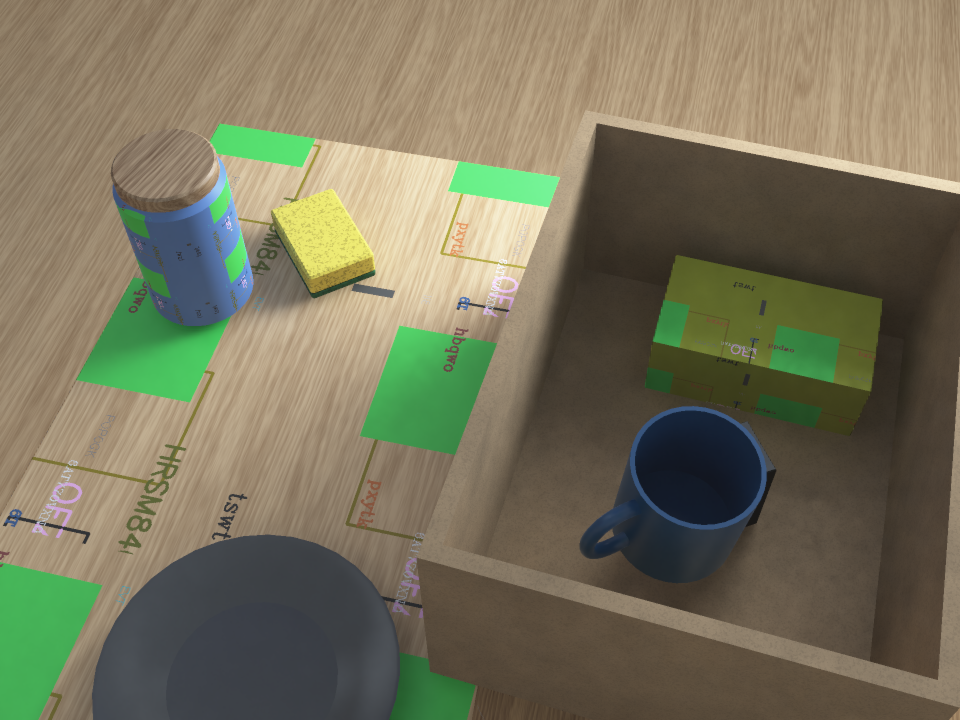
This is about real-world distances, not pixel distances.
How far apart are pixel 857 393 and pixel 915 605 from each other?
7.94 inches

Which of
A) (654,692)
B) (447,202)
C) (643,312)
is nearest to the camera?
(654,692)

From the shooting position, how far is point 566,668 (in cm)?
70.6

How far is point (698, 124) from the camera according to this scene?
2.48 metres

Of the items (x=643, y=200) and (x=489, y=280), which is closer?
(x=643, y=200)

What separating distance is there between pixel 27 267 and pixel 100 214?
18.5cm

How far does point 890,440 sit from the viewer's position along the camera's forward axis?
0.89 m

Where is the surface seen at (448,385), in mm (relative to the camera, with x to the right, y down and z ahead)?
(-26, 21, 930)

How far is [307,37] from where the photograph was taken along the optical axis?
267.6 centimetres

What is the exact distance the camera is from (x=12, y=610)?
81.4cm

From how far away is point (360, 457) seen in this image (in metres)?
0.89

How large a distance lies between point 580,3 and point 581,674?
230.4 cm

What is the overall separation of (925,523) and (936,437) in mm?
61

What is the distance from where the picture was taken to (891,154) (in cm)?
241.4

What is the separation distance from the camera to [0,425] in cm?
201.8

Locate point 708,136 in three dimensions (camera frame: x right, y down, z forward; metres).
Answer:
(0.173, -0.169, 0.857)

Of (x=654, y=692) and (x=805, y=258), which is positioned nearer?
(x=654, y=692)
